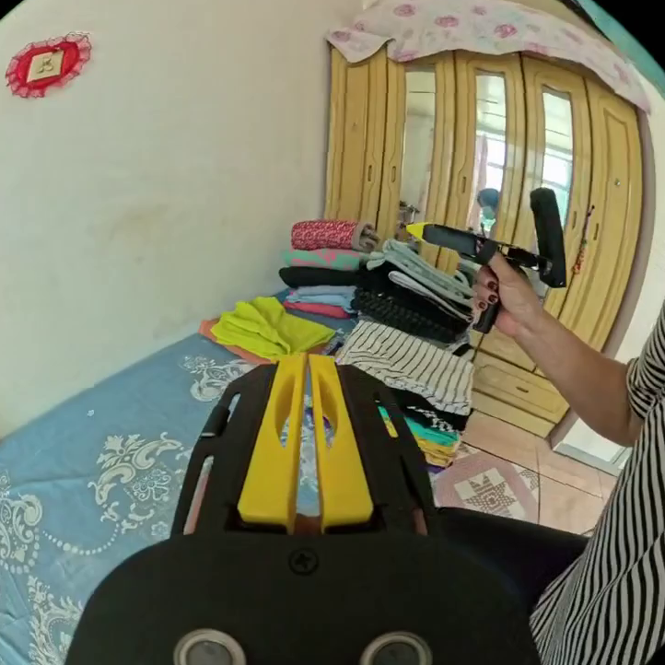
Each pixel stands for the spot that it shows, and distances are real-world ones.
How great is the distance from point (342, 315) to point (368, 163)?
0.942 metres

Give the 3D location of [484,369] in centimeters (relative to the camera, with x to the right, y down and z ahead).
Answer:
(103.4, 22.0, 158.5)

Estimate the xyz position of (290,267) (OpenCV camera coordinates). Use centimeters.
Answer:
(-20.1, -32.3, 125.6)

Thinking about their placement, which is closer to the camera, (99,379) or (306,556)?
(306,556)

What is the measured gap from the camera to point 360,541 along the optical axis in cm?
4.6

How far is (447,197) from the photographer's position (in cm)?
127.8

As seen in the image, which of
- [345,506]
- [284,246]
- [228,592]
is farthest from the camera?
[284,246]

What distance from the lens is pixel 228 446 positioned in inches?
2.80

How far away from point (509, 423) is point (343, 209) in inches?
69.36

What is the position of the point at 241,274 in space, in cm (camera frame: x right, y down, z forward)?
(-44.1, -29.8, 122.4)

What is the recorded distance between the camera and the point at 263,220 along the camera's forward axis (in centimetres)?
124.5

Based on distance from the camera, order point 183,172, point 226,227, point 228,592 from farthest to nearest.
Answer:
point 226,227 > point 183,172 > point 228,592

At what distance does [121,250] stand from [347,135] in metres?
1.401

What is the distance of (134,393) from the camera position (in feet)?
2.160

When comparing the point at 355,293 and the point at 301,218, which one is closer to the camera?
the point at 355,293

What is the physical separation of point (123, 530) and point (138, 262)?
2.718 ft

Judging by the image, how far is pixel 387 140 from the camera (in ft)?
4.168

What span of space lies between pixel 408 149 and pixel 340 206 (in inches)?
21.62

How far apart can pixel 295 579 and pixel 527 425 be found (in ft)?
6.723

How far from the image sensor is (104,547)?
0.259 m

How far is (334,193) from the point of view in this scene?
61.60 inches

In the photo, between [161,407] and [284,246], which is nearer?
[161,407]

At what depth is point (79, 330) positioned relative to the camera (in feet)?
1.939
